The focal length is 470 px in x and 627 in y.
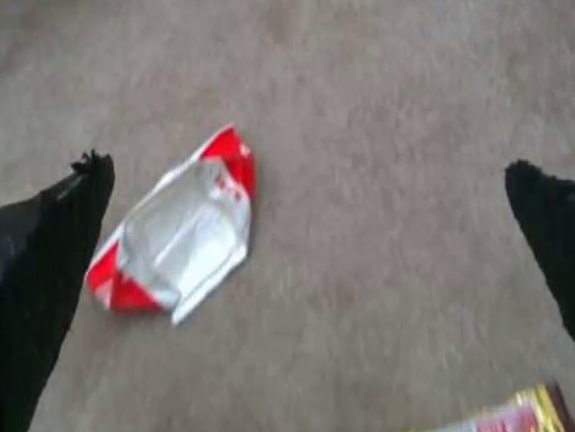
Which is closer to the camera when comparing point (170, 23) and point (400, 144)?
point (400, 144)

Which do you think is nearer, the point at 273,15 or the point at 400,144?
the point at 400,144

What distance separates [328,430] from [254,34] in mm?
344

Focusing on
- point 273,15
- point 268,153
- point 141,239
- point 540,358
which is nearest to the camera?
point 540,358

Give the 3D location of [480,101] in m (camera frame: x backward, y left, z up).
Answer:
(-0.389, -0.160, 0.072)

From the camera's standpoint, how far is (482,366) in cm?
28.9

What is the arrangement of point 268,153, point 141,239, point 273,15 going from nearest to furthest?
point 141,239 → point 268,153 → point 273,15

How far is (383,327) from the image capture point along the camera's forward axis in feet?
1.036

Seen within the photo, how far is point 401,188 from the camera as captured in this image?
1.203ft

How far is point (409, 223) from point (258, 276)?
11.7 centimetres

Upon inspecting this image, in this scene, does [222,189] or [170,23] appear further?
[170,23]

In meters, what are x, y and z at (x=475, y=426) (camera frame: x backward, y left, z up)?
(-0.271, -0.105, -0.088)

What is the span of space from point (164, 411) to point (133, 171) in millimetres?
199

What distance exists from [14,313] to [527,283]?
304mm

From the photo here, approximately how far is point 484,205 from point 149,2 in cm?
48.3

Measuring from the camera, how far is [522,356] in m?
0.286

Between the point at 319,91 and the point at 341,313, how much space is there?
0.182 meters

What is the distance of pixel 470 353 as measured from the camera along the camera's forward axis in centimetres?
29.4

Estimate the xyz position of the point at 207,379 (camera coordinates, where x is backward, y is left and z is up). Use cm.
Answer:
(-32.9, 5.6, -8.5)

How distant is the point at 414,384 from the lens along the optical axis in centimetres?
29.3

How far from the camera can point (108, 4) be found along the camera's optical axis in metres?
0.647

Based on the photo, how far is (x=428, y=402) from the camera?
11.29 inches

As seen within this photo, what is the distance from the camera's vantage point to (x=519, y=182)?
4.59 inches
